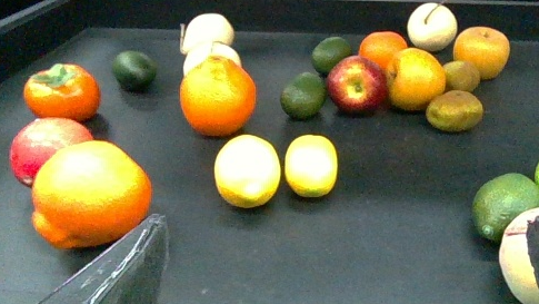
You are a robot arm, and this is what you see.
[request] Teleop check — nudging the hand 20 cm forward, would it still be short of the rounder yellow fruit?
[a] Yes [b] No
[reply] [a]
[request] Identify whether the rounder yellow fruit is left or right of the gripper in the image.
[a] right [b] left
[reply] [b]
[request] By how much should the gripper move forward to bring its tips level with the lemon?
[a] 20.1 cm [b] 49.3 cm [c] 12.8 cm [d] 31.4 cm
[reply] [d]
